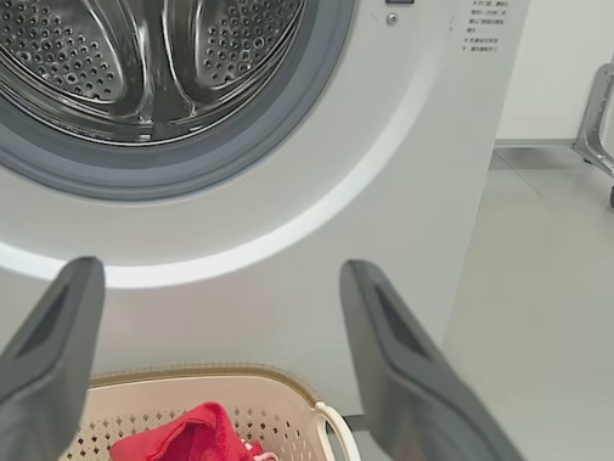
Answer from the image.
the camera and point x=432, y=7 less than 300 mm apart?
Nope.
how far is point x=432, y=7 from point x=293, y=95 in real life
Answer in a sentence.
The 3D distance between point x=293, y=95 and point x=432, y=7 comes to 125 mm.
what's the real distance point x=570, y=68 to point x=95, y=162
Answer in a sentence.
Point x=570, y=68 and point x=95, y=162 sit about 1076 mm from each other.
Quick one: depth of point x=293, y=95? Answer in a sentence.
The z-distance from the camera to point x=293, y=95 is 492 mm.
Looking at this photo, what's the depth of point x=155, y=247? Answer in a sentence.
Seen from the camera, point x=155, y=247 lies at a depth of 533 mm.
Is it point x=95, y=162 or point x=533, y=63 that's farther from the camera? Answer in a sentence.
Comparing point x=533, y=63 and point x=95, y=162, the more distant object is point x=533, y=63.
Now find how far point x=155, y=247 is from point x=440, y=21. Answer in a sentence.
As the crow flies, point x=440, y=21 to point x=155, y=247 is 306 mm.
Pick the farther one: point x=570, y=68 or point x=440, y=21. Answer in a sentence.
Measured from the camera, the farther of point x=570, y=68 and point x=440, y=21 is point x=570, y=68.
